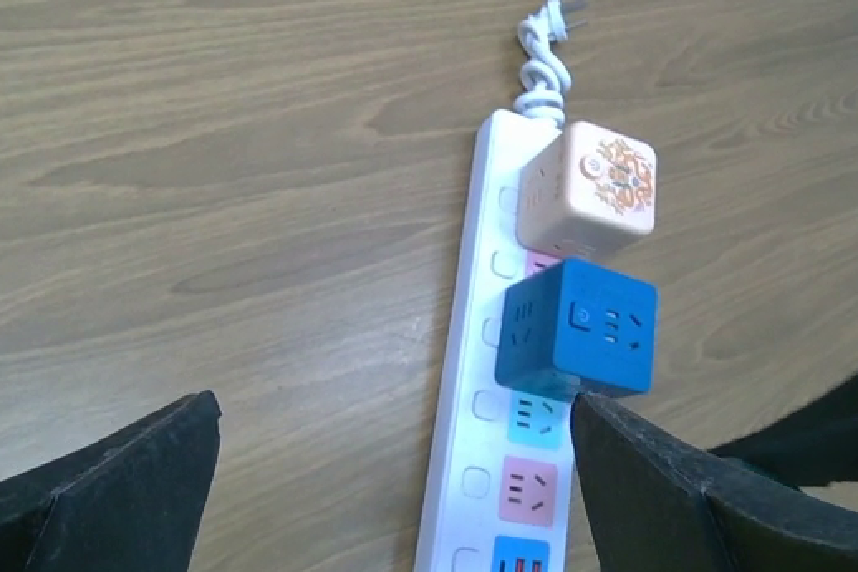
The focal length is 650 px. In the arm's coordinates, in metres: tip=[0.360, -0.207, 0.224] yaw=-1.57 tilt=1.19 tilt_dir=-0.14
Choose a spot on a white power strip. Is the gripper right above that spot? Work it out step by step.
White power strip: at (469, 475)
Going straight down, the gripper lands at: (276, 470)
Gap right in the picture ≈ 0.097 m
Gap up in the picture ≈ -0.002 m
Picture right, in the arm's axes = (cos(yaw), sin(yaw)) = (cos(-1.57), sin(-1.57)) = (0.001, -1.000)
Picture up, in the arm's axes = (-sin(yaw), cos(yaw)) = (1.000, 0.001)
Move = gap right × picture right + gap up × picture up = 0.097 × (0.001, -1.000) + (-0.002) × (1.000, 0.001) = (-0.002, -0.097) m
Goal = tip + move = (0.360, -0.207) + (-0.002, -0.097) = (0.358, -0.304) m
Length of the move = √((-0.002)² + (-0.097)²) = 0.097 m
Lined up (within 0.02 m)? 0.097 ≥ 0.02, so no
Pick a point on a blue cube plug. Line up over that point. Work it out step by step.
Blue cube plug: at (578, 330)
Going straight down, the gripper lands at: (276, 470)
Gap right in the picture ≈ 0.128 m
Gap up in the picture ≈ 0.063 m
Picture right, in the arm's axes = (cos(yaw), sin(yaw)) = (cos(-1.57), sin(-1.57)) = (0.001, -1.000)
Picture up, in the arm's axes = (-sin(yaw), cos(yaw)) = (1.000, 0.001)
Move = gap right × picture right + gap up × picture up = 0.128 × (0.001, -1.000) + 0.063 × (1.000, 0.001) = (0.063, -0.128) m
Goal = tip + move = (0.360, -0.207) + (0.063, -0.128) = (0.423, -0.335) m
Length of the move = √(0.063² + (-0.128)²) = 0.143 m
Lined up already (within 0.02 m)? 0.143 ≥ 0.02, so no
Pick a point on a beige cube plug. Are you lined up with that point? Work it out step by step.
Beige cube plug: at (595, 189)
Going straight down, the gripper lands at: (276, 470)
Gap right in the picture ≈ 0.143 m
Gap up in the picture ≈ 0.140 m
Picture right, in the arm's axes = (cos(yaw), sin(yaw)) = (cos(-1.57), sin(-1.57)) = (0.001, -1.000)
Picture up, in the arm's axes = (-sin(yaw), cos(yaw)) = (1.000, 0.001)
Move = gap right × picture right + gap up × picture up = 0.143 × (0.001, -1.000) + 0.140 × (1.000, 0.001) = (0.140, -0.143) m
Goal = tip + move = (0.360, -0.207) + (0.140, -0.143) = (0.500, -0.350) m
Length of the move = √(0.140² + (-0.143)²) = 0.200 m
Lined up (within 0.02 m)? 0.200 ≥ 0.02, so no
